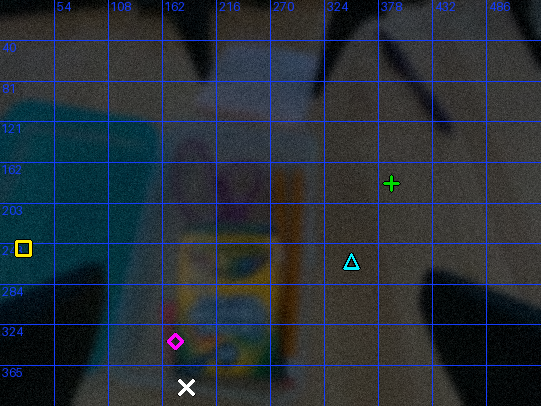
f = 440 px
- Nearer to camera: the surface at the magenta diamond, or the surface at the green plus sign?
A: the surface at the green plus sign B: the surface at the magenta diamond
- B
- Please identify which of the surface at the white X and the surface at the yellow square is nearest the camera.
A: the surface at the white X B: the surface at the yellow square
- A
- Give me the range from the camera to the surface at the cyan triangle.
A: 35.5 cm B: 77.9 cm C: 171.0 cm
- A
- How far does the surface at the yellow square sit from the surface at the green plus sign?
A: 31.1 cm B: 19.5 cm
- A
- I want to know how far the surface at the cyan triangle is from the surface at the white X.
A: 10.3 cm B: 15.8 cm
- B
